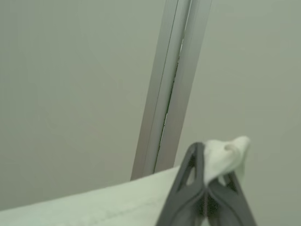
Query: 60cm — is the post at (178, 51) closer than that to the camera? Return a boolean.
Result: True
Query: I want to know how far the surface at (163, 7) is from the camera.
Result: 46.3cm
Query: what is distance of the surface at (258, 205) to the camera
Result: 41.6cm
Query: I want to know how far the post at (178, 51) is from the surface at (21, 65).
Result: 28.6cm
Query: Along the viewing direction, how far away is the surface at (259, 12)?
Result: 41.2cm
Query: For this photo, is the surface at (21, 65) or the surface at (237, 72) closer to the camera?
Result: The surface at (237, 72)
